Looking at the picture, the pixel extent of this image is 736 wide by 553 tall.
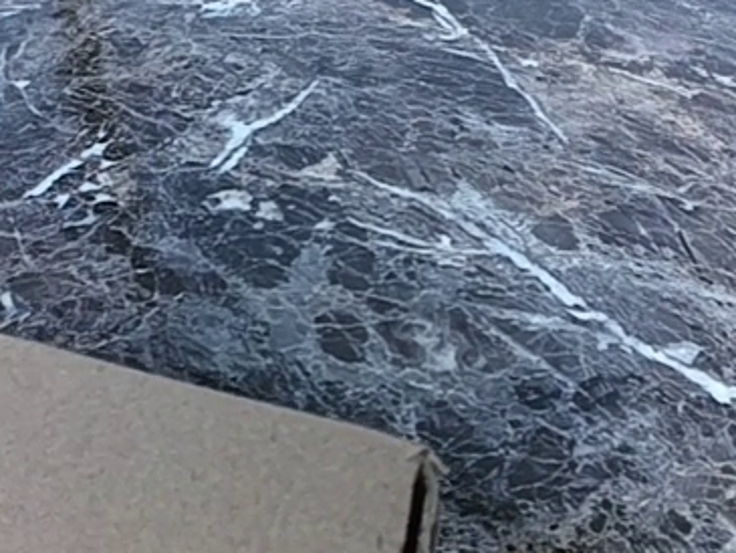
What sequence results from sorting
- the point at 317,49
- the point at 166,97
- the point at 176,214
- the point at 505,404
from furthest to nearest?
1. the point at 317,49
2. the point at 166,97
3. the point at 176,214
4. the point at 505,404

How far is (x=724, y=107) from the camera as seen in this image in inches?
11.64

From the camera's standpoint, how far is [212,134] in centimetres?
26.1

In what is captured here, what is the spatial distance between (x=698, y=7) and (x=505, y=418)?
33.6cm

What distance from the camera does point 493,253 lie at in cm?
22.1

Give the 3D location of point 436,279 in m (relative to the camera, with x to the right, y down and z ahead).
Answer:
(0.021, 0.001, 0.212)

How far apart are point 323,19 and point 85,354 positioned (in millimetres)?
215

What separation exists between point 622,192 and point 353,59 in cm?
13.4

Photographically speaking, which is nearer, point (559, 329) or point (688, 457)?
point (688, 457)

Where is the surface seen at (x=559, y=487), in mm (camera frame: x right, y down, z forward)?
(49, 53, 165)

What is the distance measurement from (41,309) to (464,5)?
264 mm

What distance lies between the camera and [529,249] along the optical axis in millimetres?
223

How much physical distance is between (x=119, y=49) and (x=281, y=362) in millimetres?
203

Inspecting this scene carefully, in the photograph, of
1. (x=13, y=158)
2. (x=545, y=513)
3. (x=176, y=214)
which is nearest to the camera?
(x=545, y=513)

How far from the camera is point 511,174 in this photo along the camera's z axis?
24.9 centimetres

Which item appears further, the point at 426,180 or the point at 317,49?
the point at 317,49

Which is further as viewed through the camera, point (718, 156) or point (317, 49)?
point (317, 49)

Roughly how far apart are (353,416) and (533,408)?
4.8cm

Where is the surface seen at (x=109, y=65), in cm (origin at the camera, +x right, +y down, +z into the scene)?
(-12.0, -9.9, 29.8)

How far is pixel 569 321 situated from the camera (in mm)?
202

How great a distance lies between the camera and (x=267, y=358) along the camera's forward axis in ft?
0.622

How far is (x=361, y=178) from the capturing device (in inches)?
9.61

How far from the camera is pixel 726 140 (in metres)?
0.276
